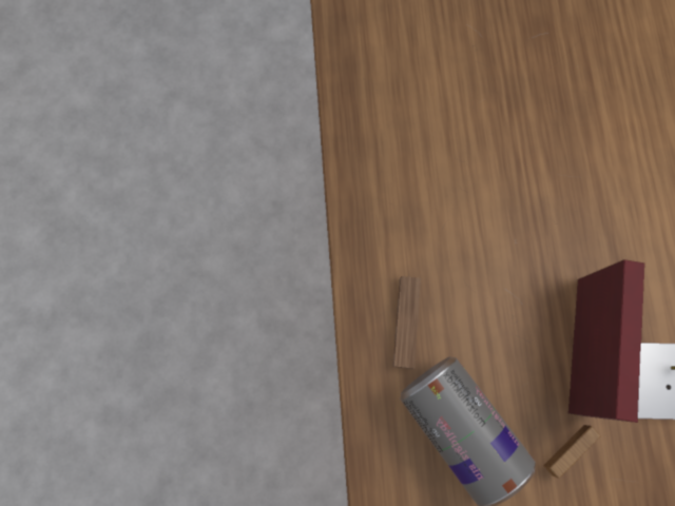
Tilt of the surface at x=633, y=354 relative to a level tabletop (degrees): 0
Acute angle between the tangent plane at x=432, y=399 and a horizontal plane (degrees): 22
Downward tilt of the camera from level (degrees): 77
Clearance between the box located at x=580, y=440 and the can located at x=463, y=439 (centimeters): 2.4
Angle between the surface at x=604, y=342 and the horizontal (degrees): 90
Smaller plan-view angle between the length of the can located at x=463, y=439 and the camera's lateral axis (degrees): 54
